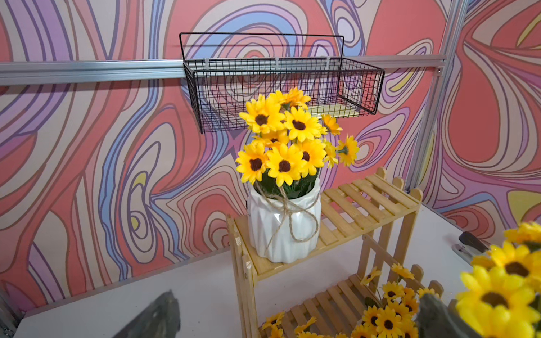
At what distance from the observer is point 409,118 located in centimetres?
81.3

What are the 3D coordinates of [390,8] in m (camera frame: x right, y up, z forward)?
(0.327, 0.407, 0.624)

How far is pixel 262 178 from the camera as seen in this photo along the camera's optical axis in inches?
9.99

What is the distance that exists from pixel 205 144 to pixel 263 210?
381 millimetres

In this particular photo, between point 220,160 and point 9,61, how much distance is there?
0.378 m

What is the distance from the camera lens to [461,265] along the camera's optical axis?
1.957ft

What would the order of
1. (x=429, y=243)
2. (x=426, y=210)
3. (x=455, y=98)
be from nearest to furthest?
1. (x=429, y=243)
2. (x=455, y=98)
3. (x=426, y=210)

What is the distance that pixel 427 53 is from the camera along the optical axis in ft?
2.364

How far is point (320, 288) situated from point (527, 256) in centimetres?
48.8

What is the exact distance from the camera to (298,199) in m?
0.250

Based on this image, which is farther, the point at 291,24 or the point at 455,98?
the point at 455,98

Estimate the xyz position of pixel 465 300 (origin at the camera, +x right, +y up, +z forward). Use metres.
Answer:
(0.110, -0.070, 0.126)

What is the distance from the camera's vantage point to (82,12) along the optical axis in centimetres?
43.6

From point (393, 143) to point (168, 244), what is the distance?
0.779 meters

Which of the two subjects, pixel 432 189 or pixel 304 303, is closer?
pixel 304 303

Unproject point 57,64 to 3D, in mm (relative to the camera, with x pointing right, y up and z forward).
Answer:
(-341, 157, 425)

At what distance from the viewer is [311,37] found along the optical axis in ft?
1.925

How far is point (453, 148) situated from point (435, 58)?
281 millimetres

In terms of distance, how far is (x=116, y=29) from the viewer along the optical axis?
46.0 centimetres

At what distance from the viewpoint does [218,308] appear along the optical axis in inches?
21.42

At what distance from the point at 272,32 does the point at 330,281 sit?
22.35 inches

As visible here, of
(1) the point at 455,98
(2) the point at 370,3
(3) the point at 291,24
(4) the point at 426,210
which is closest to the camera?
(3) the point at 291,24

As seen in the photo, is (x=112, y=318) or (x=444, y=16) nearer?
(x=112, y=318)
